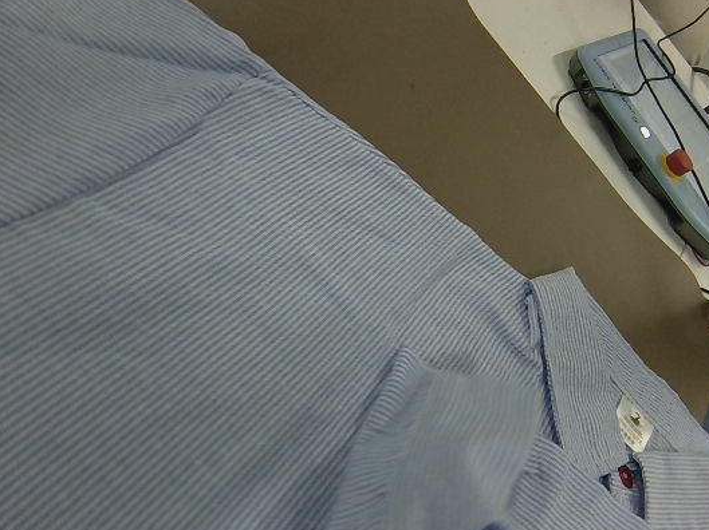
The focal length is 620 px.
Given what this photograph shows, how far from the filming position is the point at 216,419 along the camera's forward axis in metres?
0.21

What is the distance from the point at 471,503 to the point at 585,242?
23.0cm

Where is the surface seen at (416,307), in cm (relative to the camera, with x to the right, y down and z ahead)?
(2.8, 2.0, 28.4)

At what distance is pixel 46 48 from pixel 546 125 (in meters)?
0.32

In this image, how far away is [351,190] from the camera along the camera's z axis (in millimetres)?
296

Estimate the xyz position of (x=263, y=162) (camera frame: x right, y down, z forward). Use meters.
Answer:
(-0.040, -0.045, 0.276)

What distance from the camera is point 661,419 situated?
0.34 metres

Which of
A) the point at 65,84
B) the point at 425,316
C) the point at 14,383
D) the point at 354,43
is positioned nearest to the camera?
the point at 14,383

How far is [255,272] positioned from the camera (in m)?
0.25

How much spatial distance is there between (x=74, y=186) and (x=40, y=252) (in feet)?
0.10

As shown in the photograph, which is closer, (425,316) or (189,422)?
(189,422)

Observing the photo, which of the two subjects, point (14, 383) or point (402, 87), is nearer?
point (14, 383)

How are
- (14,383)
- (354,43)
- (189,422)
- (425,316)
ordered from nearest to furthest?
(14,383) < (189,422) < (425,316) < (354,43)

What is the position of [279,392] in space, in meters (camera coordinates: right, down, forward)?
(-0.027, 0.047, 0.228)

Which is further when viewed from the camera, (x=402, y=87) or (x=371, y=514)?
(x=402, y=87)

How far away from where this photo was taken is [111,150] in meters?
0.23

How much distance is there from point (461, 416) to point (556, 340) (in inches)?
3.83

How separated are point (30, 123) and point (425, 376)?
180 millimetres

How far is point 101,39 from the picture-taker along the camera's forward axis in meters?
0.26

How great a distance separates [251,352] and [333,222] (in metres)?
0.08

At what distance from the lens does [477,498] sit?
215 millimetres

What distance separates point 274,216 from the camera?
0.26 m

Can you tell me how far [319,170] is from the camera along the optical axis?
0.29 metres
